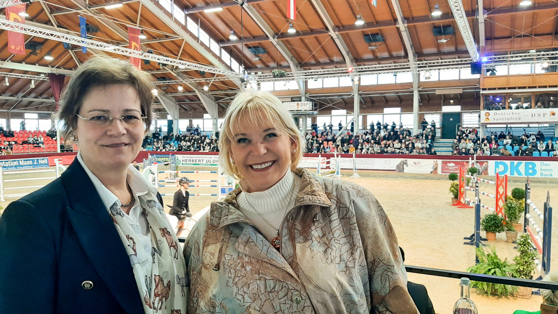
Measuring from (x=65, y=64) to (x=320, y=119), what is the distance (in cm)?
1758

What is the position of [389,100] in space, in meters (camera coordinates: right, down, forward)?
(7.64, -3.88, 25.02)

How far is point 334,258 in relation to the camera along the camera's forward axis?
1306 mm

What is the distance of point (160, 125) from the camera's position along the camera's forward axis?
3250cm

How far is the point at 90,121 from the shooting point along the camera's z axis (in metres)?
1.29

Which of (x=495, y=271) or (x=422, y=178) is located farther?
(x=422, y=178)

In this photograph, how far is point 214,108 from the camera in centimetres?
2850

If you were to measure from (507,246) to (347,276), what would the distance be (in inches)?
252

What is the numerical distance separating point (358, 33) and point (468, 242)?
1483cm

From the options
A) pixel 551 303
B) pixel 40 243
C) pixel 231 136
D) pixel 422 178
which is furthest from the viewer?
pixel 422 178

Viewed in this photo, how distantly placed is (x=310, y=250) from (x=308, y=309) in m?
0.20

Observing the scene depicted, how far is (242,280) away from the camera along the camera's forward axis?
51.6 inches

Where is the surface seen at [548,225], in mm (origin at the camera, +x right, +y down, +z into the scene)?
(2930, 740, 3947)

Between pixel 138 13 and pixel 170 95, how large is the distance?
1268cm

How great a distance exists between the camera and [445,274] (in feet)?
6.23

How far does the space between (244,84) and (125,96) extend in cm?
2215

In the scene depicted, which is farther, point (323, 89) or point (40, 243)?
point (323, 89)

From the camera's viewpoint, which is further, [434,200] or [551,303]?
[434,200]

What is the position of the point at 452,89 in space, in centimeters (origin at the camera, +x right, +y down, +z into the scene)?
(1032, -399, 2159)

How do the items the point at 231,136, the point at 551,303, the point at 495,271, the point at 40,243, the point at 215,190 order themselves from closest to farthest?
the point at 40,243, the point at 231,136, the point at 551,303, the point at 495,271, the point at 215,190

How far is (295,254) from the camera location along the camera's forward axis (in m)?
1.32

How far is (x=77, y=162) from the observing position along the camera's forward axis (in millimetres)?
1291

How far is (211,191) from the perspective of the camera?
12.6m
